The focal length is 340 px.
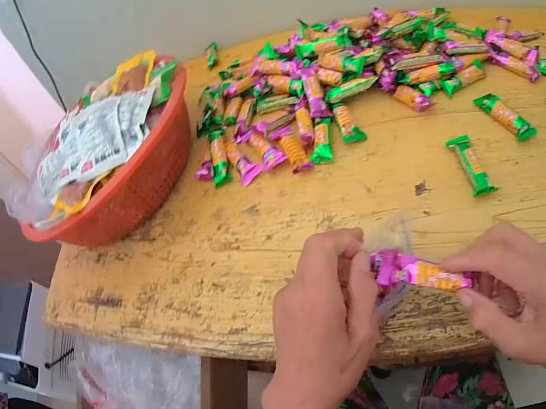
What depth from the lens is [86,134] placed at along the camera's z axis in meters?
0.417

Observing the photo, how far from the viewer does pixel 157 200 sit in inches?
18.41

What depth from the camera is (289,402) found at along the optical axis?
0.724 ft

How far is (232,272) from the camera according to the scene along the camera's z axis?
391 millimetres

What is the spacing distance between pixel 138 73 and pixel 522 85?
0.602 meters

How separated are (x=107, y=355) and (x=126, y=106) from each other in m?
0.355

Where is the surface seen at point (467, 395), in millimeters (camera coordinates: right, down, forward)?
(301, 316, 418)

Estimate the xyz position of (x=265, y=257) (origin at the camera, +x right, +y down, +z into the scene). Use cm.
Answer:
(-0.9, 6.1, 38.6)

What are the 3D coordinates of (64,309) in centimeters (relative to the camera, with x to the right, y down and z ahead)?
(-36.6, 17.3, 48.0)

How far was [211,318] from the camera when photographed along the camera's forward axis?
36.8cm

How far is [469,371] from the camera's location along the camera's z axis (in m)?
0.433

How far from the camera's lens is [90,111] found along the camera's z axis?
0.448 m

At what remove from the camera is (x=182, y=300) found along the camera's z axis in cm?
39.6

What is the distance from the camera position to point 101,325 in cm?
42.9
